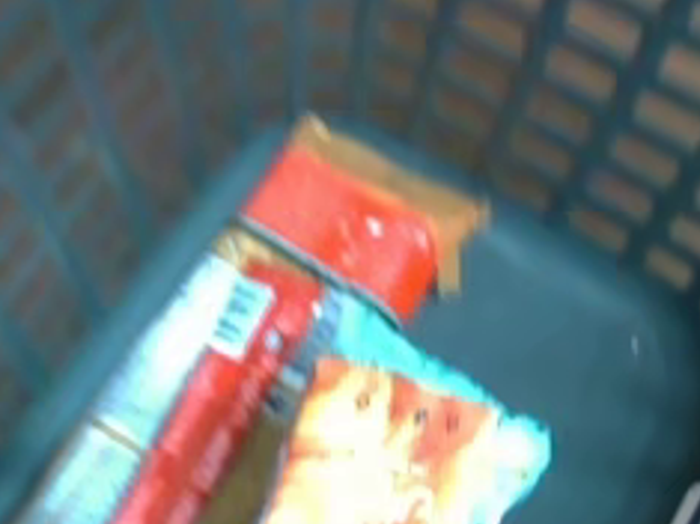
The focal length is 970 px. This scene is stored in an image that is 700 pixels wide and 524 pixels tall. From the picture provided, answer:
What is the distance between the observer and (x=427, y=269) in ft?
1.34

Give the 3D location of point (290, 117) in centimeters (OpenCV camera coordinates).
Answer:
(-2.7, -6.2, 43.1)

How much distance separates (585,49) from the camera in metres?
0.36

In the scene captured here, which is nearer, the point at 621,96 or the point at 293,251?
the point at 621,96

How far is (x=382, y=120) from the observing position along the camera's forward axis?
432 mm

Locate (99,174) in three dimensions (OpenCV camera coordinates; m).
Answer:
(-0.086, -0.030, 0.329)

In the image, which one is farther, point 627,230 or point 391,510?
point 627,230

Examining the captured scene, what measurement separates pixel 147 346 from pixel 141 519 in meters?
0.07

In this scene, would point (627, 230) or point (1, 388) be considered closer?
point (1, 388)

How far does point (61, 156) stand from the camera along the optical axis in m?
0.30

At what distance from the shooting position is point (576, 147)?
1.288ft

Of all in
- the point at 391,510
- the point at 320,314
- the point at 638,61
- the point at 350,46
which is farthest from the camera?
the point at 350,46

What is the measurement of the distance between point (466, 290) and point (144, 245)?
139 millimetres

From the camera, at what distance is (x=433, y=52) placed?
0.39 metres

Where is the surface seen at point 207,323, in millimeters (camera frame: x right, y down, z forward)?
(-56, 24, 372)

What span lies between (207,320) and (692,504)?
7.76 inches

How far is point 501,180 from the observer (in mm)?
426

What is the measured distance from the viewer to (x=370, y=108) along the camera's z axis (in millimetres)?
428

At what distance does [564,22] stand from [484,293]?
121 millimetres

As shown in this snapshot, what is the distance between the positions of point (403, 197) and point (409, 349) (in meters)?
0.07

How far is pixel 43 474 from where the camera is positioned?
0.35 metres

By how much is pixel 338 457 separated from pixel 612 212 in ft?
0.56

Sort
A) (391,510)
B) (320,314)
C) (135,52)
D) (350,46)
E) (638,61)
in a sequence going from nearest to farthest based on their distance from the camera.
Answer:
(391,510) → (135,52) → (638,61) → (320,314) → (350,46)
